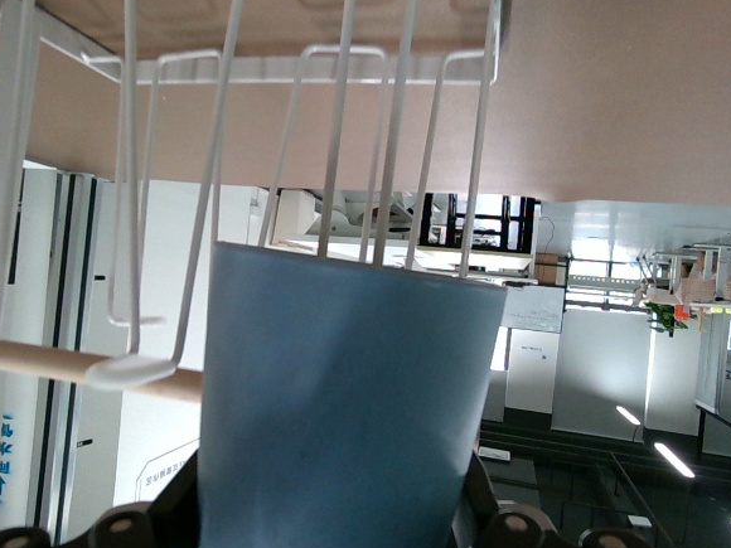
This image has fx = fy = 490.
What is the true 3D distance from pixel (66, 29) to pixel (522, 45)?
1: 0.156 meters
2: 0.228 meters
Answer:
2
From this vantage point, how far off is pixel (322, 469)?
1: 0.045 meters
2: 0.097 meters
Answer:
2
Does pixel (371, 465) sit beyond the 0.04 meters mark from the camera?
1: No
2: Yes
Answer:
2
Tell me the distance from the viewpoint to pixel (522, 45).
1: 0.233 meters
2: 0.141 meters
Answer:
1
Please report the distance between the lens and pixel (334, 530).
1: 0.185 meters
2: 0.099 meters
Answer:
2
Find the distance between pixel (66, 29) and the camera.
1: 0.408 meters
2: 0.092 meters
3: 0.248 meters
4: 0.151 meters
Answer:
3
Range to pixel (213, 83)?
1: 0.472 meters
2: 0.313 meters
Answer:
2
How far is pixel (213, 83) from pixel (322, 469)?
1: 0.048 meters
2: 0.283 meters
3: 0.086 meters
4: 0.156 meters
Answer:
2
